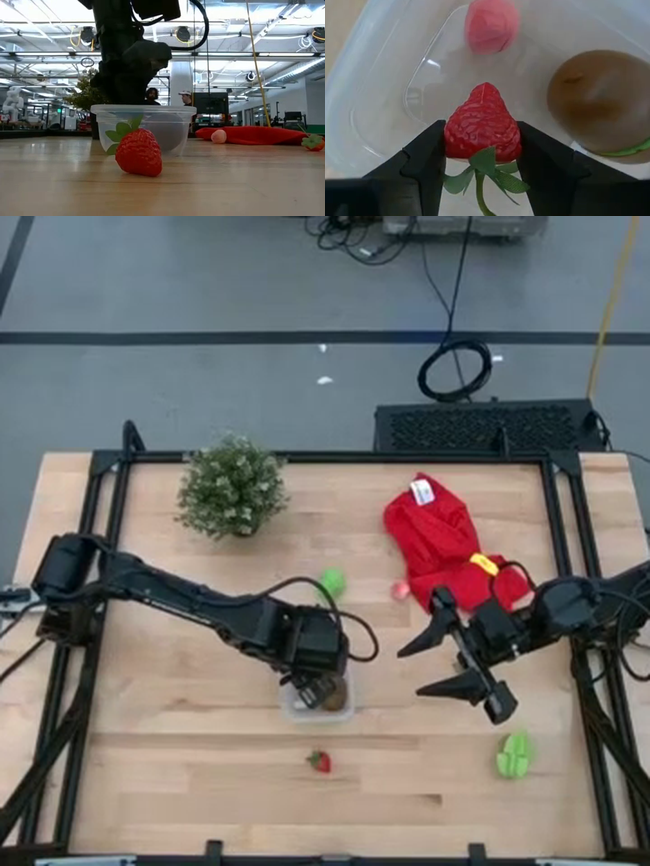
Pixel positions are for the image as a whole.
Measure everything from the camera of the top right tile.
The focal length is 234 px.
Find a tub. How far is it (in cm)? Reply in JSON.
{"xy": [359, 84], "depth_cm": 14.3}
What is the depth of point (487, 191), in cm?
15.2
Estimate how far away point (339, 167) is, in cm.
14.9
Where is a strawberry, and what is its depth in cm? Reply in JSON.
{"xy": [483, 132], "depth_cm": 8.8}
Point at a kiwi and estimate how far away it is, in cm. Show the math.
Position in the image: (607, 102)
Edge pixels: (588, 150), (646, 62)
Size in the image = √((646 - 588)² + (150 - 62)²) = 105 px
True size ≈ 4.8 cm
Distance = focal length × true size / size in the image = 234 × 4.8 / 105 = 10.7 cm
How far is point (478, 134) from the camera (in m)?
0.087
